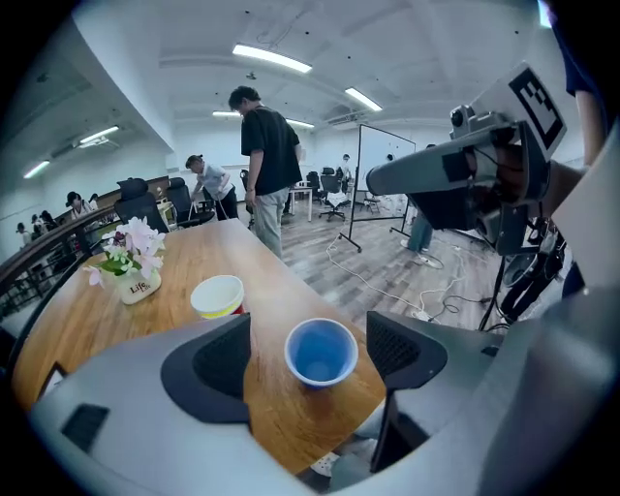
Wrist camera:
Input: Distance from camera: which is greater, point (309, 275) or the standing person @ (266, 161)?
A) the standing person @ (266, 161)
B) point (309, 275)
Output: B)
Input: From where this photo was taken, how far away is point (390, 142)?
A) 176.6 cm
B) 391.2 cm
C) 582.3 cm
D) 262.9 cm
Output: A)
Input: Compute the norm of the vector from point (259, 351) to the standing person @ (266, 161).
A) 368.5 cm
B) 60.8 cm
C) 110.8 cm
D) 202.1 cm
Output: C)
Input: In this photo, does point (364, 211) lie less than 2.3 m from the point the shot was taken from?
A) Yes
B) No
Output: B)
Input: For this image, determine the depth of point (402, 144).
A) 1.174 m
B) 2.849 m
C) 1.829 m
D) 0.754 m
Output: C)
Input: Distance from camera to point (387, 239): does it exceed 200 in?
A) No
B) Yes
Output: A)
